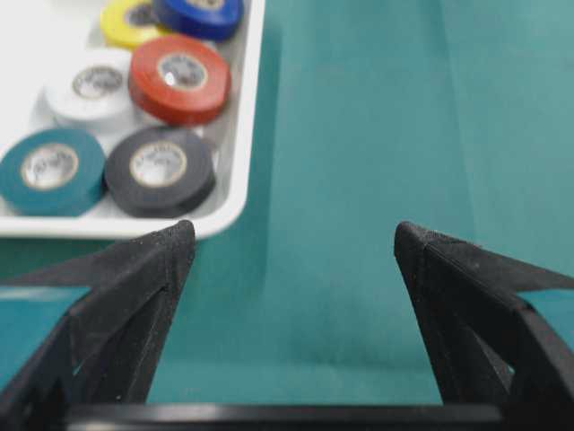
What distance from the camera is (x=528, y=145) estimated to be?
411mm

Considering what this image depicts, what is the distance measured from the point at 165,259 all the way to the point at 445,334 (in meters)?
0.069

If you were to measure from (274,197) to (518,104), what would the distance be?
20.5cm

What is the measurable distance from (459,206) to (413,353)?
11.2 cm

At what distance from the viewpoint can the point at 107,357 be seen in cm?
13.1

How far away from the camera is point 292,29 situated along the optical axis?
0.491 m

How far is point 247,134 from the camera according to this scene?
14.57 inches

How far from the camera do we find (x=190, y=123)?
410mm

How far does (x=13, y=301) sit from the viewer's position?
0.323ft

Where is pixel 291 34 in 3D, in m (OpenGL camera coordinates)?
(0.012, 0.151, -0.487)

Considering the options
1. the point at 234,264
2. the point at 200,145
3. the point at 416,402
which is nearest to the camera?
the point at 416,402

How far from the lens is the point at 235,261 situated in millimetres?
359

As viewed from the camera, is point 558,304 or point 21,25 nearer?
point 558,304

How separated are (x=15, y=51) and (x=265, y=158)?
23.5 centimetres

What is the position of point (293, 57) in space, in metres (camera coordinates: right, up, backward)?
(0.013, 0.126, -0.470)

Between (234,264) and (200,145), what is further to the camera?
(200,145)

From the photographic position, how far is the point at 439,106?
43.5 cm

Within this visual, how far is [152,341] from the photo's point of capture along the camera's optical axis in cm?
13.6

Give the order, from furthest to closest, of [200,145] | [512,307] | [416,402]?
[200,145]
[416,402]
[512,307]

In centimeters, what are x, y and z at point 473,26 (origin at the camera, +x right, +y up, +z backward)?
(16.9, 15.9, -48.9)

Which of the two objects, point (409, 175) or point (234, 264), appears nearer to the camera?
point (234, 264)

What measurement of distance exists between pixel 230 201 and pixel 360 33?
0.230 metres

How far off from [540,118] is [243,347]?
0.915 feet
